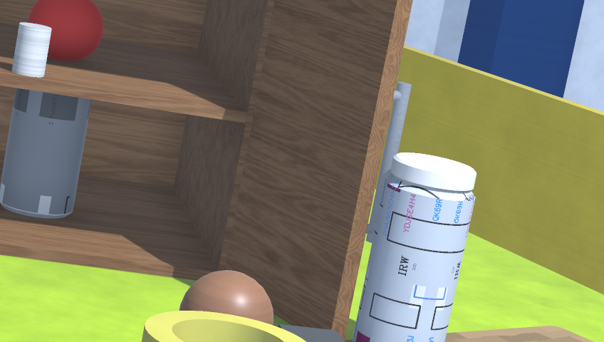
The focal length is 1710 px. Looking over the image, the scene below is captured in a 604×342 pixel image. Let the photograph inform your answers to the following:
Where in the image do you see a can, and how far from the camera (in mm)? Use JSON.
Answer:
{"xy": [43, 154], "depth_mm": 1468}

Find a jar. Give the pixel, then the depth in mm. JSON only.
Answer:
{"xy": [416, 250], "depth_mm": 1252}

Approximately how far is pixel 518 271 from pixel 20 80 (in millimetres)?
570

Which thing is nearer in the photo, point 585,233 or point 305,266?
point 305,266

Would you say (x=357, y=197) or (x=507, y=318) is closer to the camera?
(x=357, y=197)

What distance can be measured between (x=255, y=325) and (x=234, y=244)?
0.871 feet

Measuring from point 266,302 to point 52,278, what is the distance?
22.8cm

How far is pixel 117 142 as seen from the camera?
66.48 inches

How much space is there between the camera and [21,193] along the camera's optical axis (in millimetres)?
1476

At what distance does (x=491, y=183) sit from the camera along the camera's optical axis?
1856mm

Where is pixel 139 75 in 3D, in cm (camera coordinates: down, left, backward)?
(-8.3, 14.0, -147.9)

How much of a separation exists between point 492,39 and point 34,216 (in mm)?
2453

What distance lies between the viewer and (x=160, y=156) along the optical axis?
1.700 m

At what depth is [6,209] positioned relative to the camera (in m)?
1.491

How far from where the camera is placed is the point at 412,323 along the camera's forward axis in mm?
1262

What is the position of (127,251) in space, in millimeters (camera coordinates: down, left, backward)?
(67, 145, -1429)

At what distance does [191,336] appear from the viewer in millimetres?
1131

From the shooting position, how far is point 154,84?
1443 mm
